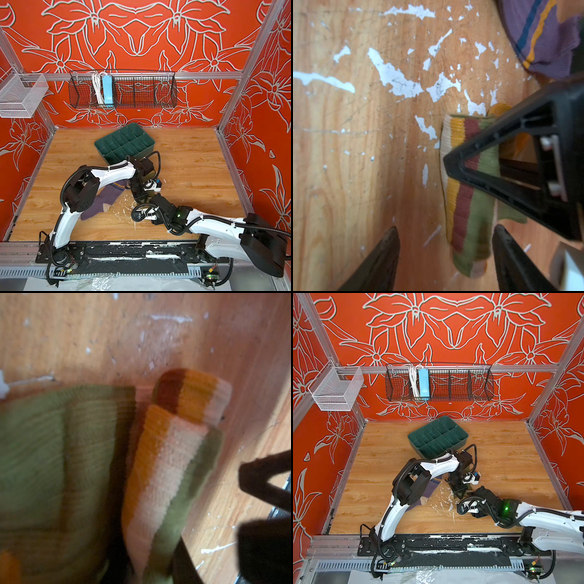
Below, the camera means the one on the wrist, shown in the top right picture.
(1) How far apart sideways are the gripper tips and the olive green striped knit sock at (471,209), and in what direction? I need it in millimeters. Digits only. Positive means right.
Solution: +18
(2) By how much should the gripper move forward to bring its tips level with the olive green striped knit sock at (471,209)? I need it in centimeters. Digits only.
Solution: 1.9
